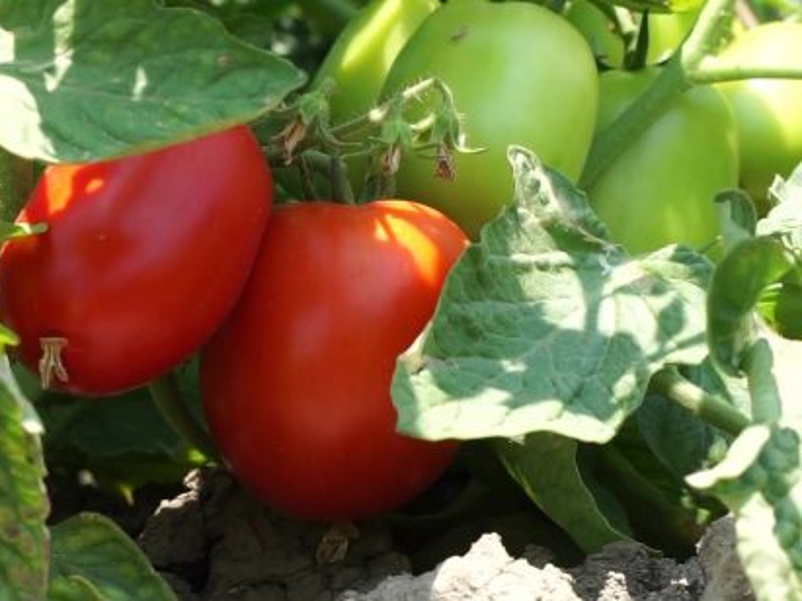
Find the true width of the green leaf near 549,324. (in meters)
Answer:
0.066 meters
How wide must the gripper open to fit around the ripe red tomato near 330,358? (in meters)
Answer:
0.060 meters
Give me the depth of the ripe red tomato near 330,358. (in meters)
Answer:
0.616 meters
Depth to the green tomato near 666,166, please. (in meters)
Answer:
0.692 meters
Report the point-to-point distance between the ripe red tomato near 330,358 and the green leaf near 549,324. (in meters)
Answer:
0.055 meters
